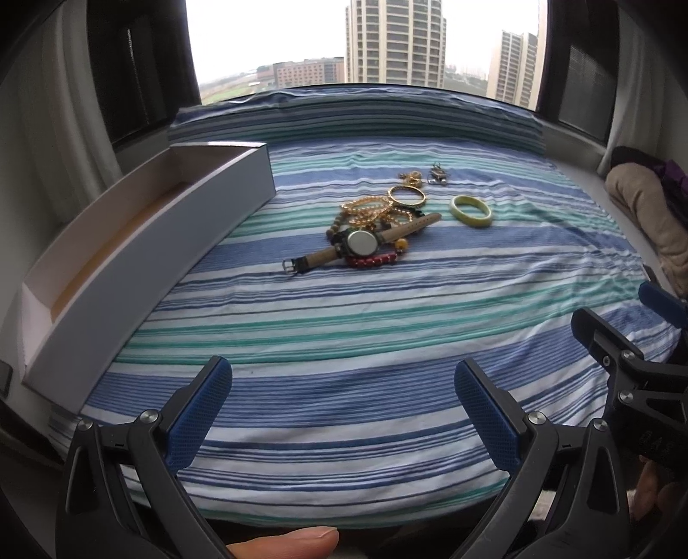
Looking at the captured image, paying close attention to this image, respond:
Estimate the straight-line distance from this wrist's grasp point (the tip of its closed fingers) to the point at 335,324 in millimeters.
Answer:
136

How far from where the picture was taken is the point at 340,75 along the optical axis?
0.618 m

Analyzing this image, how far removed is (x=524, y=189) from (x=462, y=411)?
0.499 m

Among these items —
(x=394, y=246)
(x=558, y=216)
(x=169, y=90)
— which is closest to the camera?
(x=394, y=246)

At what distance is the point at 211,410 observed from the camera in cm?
8.8

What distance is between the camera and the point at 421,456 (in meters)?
0.178

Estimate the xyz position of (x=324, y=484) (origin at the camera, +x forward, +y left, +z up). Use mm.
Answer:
(167, 13, -157)

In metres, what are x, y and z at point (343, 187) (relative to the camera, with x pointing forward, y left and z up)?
(0.433, -0.004, 0.168)

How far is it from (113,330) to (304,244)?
0.899 feet

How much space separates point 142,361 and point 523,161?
36.20 inches

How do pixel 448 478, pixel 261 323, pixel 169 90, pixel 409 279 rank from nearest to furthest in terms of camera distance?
1. pixel 448 478
2. pixel 261 323
3. pixel 409 279
4. pixel 169 90

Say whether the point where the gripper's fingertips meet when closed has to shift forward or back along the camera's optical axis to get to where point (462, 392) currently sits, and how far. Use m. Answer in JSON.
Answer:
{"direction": "back", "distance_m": 0.031}

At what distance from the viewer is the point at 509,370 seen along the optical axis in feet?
0.720

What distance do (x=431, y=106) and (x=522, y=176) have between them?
299mm

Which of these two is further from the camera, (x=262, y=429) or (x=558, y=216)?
(x=558, y=216)

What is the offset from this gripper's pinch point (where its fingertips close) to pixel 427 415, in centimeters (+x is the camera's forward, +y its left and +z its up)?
(7.1, -7.5, -7.7)

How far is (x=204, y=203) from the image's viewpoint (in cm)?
30.2

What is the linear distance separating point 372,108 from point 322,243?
1.533ft

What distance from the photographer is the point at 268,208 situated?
0.403 meters

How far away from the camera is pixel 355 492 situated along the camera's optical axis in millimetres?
162

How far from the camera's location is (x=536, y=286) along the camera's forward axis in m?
0.285

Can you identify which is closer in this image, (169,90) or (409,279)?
(409,279)

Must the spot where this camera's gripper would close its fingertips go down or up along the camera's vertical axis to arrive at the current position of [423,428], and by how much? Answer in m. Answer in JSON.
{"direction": "down", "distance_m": 0.085}

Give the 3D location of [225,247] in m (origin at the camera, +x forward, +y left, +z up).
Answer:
(0.348, 0.162, 0.054)

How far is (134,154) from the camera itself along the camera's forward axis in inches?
21.60

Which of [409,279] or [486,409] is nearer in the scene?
[486,409]

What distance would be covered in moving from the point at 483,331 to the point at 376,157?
0.422 metres
